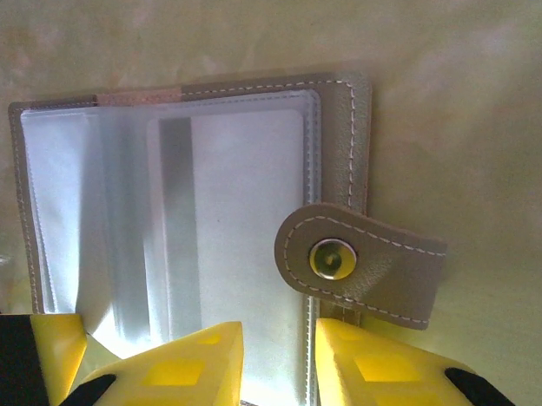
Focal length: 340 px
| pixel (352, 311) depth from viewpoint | 9 cm |
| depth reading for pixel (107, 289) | 13 cm |
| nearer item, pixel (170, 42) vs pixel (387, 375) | pixel (387, 375) |
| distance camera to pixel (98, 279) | 13 cm |
